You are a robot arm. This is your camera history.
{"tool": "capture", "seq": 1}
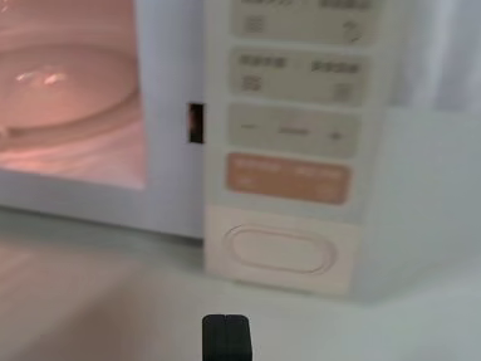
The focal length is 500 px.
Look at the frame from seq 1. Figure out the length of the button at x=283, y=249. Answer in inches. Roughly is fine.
Roughly 2 inches

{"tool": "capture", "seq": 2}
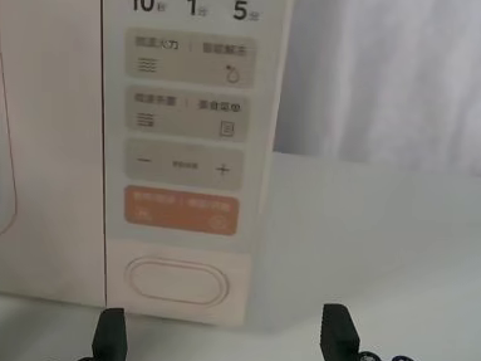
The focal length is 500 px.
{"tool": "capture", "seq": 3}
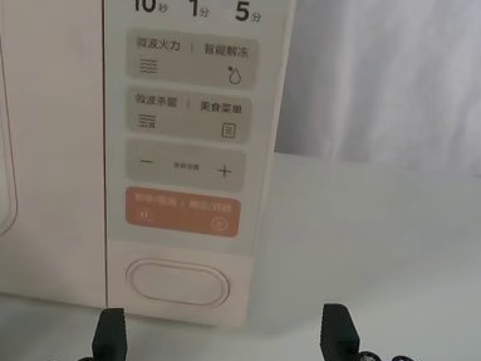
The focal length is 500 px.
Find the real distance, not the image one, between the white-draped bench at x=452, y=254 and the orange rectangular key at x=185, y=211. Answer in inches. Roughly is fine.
Roughly 10 inches

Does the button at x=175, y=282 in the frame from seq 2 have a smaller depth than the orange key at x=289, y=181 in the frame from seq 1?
No

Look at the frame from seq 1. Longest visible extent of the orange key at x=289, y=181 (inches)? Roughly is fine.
Roughly 2 inches

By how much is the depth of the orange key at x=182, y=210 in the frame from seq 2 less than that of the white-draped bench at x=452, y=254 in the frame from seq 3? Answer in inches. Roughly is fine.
5 inches

